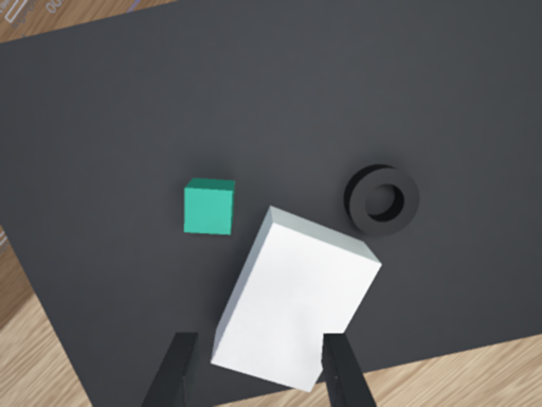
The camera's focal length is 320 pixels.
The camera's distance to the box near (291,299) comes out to 9.8 inches.
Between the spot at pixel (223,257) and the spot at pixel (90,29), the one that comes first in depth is the spot at pixel (90,29).
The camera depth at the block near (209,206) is 9.2 inches.
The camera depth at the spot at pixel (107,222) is 10.6 inches.
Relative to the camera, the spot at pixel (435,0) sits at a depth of 9.2 inches.
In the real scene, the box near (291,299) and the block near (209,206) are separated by 3.8 inches, point to point.
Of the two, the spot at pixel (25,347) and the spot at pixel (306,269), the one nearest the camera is the spot at pixel (306,269).
